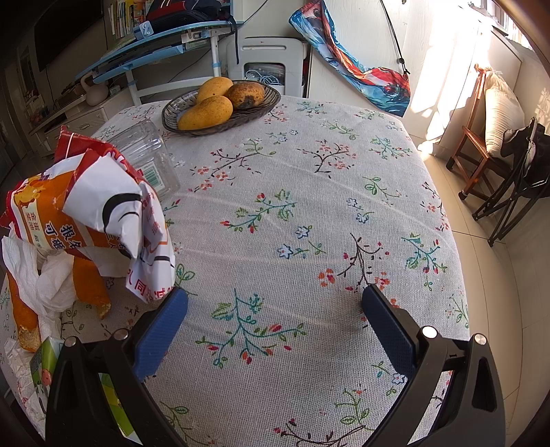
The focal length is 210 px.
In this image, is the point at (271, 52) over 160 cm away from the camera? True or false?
False
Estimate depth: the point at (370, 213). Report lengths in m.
0.143 m
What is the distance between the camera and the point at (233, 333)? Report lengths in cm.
10.0 cm
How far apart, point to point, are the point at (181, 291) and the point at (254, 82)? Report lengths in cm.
25.0 cm
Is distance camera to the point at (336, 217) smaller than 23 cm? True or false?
True
